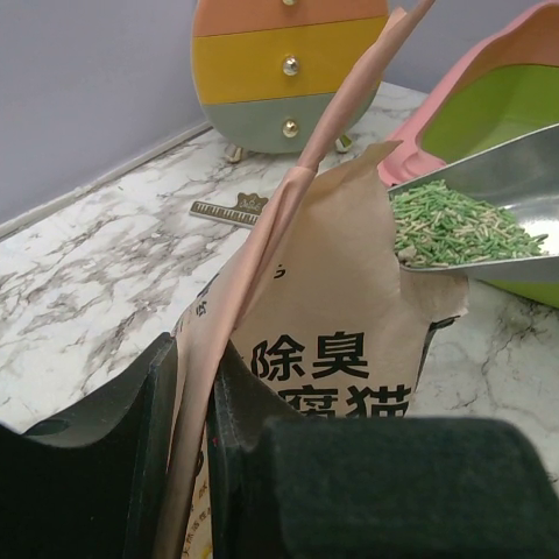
Q1. From the camera's perspective, should a hand pushing the silver scoop at column 528, row 175 sideways toward the gripper start on its left or right side? Return JSON.
A1. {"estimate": "right"}

Q2. If the gripper needs to reach the silver scoop at column 528, row 175, does it go left or right from the camera's viewpoint? Return JSON.
A2. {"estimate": "right"}

